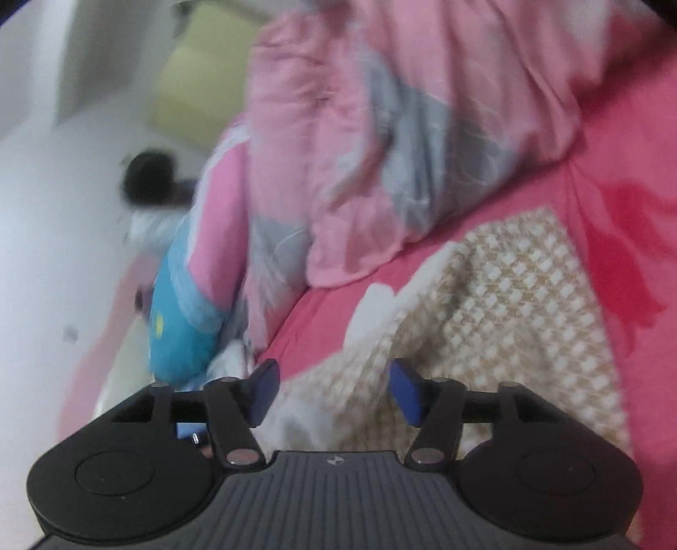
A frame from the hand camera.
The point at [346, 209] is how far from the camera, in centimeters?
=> 36.1 centimeters
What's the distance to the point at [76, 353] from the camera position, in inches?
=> 41.2 inches
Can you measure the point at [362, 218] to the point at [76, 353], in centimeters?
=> 144.1 centimeters
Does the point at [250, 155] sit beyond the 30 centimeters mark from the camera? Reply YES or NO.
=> YES
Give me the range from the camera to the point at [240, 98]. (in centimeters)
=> 167.0 centimeters
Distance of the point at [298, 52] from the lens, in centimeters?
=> 38.6 centimeters
